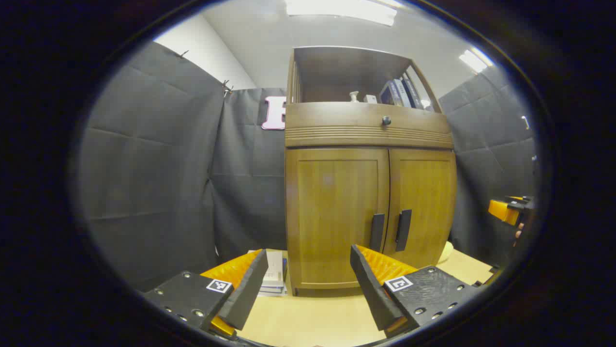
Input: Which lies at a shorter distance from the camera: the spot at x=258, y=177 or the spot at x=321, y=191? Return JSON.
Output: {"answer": "spot at x=321, y=191"}
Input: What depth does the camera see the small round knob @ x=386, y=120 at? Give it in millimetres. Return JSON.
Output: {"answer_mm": 324}
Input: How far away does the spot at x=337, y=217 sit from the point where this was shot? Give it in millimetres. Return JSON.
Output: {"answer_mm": 340}
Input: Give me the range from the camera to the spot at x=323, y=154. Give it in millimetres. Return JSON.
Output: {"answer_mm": 350}
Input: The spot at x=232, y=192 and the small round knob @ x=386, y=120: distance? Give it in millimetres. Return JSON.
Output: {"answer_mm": 848}
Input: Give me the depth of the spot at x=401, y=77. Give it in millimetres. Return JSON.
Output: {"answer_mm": 563}
